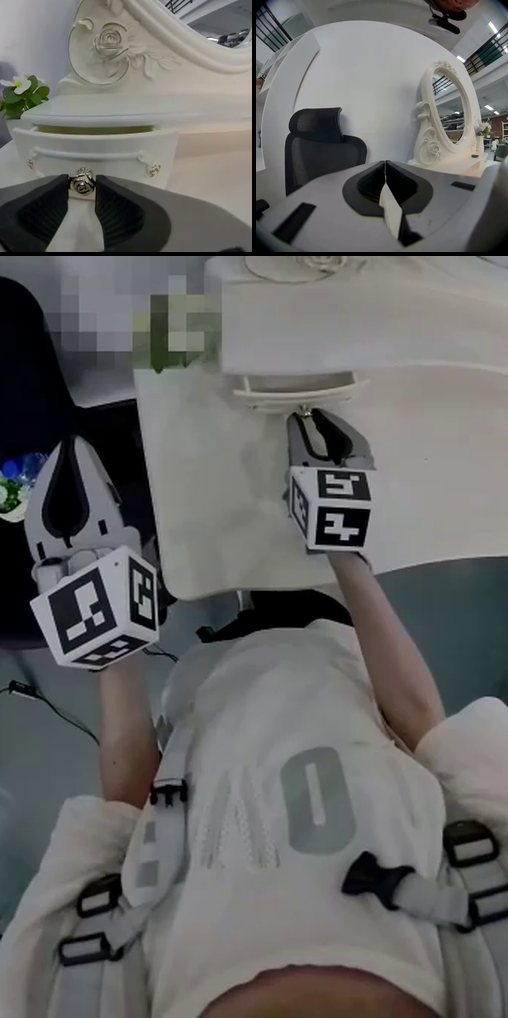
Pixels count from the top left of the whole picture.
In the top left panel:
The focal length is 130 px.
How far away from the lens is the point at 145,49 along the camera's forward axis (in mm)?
219

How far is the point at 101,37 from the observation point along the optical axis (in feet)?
0.614

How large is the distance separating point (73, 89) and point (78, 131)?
0.137 meters

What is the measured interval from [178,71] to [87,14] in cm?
20.4

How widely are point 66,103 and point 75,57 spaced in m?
0.104

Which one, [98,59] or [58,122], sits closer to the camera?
[58,122]

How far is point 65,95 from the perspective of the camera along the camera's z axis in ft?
0.759

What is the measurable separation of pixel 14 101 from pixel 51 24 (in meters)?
0.264

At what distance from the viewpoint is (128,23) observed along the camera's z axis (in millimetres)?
196

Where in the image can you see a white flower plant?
[22, 93]

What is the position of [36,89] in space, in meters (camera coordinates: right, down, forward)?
(-0.142, -0.060, 0.167)

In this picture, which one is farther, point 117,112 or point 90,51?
point 90,51

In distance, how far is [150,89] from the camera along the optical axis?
0.250 metres

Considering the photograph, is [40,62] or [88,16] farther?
[40,62]

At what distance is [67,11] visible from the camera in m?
0.232

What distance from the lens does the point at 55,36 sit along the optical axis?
256 mm

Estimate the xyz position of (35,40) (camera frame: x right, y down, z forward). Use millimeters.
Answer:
(-240, -247, 250)

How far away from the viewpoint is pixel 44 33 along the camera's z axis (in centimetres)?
24.7
